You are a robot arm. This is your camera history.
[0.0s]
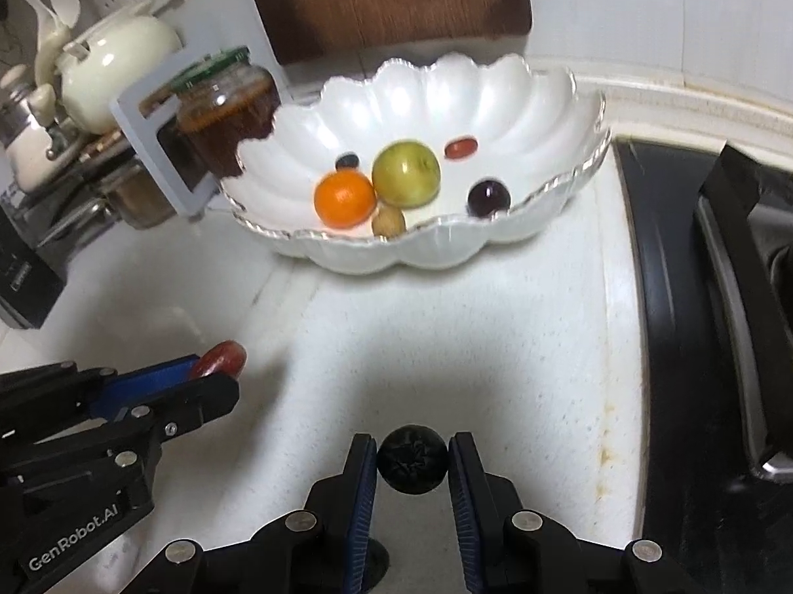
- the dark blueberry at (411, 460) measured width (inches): 0.9
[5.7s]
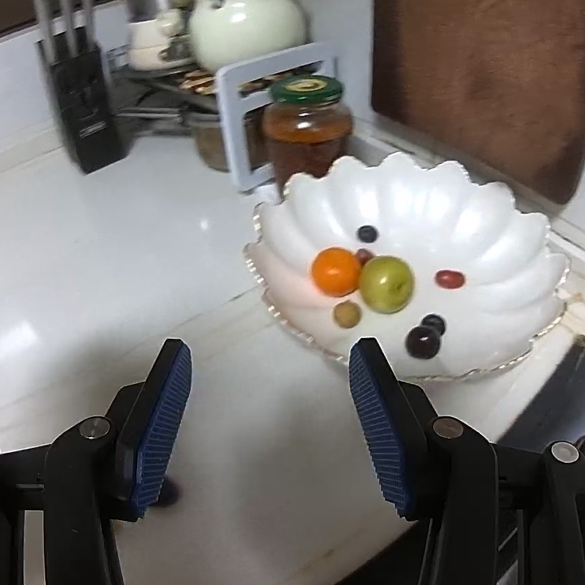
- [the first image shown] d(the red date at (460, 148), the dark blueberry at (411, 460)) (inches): 10.7
